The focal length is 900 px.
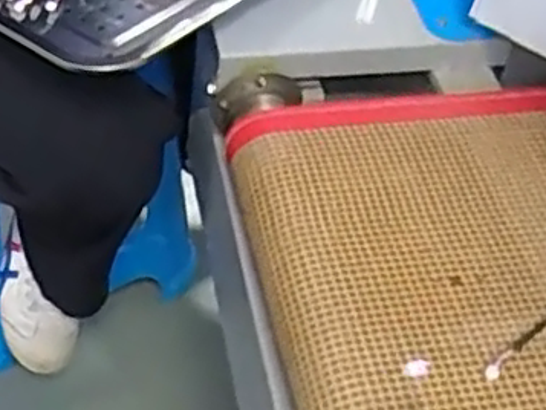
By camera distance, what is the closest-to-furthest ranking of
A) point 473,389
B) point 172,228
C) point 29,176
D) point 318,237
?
point 473,389 → point 318,237 → point 29,176 → point 172,228

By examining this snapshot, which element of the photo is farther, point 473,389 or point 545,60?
point 545,60

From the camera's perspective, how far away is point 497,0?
62.5 centimetres

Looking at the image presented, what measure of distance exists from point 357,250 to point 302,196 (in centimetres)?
4.8

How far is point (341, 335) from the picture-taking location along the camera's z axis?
1.691 ft

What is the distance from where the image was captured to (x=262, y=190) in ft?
1.86

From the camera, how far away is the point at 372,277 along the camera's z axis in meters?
0.54

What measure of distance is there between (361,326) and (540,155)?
18.5cm

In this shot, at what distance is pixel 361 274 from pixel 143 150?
20.9 cm

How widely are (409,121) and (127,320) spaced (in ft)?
1.94

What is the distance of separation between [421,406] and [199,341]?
661mm

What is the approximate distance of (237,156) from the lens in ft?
1.92

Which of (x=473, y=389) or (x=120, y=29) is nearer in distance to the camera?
(x=473, y=389)

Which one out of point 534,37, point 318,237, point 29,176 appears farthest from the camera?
point 29,176

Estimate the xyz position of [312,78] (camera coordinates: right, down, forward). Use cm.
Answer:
(2.8, -9.2, 65.9)

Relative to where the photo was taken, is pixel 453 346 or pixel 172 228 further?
pixel 172 228

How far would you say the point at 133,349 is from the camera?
109.8 centimetres

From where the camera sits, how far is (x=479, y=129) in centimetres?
61.6

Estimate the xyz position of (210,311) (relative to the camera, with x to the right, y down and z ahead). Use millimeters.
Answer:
(-82, 137, 1180)

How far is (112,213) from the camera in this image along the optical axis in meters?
0.68

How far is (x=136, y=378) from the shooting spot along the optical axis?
110.2cm

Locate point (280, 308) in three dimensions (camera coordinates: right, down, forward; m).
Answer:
(0.004, 0.060, 0.533)

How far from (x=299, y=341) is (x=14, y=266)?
0.56 metres
